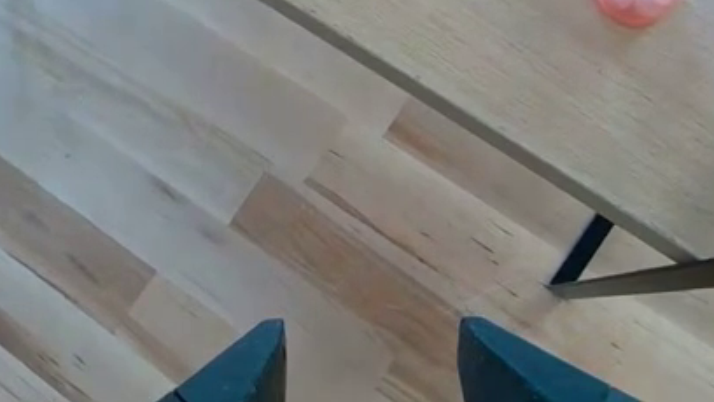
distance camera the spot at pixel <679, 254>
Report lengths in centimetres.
16.5 centimetres
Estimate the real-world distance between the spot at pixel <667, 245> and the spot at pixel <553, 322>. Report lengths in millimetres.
148 millimetres
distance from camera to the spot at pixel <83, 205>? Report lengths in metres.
0.325 metres
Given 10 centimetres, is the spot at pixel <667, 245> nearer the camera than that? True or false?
false
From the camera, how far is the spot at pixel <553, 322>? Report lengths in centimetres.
30.3 centimetres
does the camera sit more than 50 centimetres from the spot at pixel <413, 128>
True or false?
false
